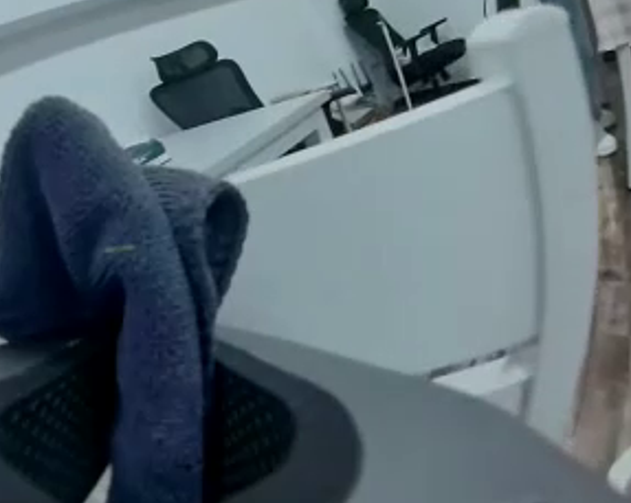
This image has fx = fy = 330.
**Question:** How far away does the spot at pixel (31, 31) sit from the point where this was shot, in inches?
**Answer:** 31.5 in

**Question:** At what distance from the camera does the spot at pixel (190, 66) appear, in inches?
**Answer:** 49.2 in

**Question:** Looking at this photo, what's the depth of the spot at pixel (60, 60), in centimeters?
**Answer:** 92.6 cm

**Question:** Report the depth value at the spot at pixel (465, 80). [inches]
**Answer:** 98.6 in

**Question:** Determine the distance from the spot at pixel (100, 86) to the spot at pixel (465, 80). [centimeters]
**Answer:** 260.0 cm

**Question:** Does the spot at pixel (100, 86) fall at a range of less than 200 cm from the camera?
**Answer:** yes

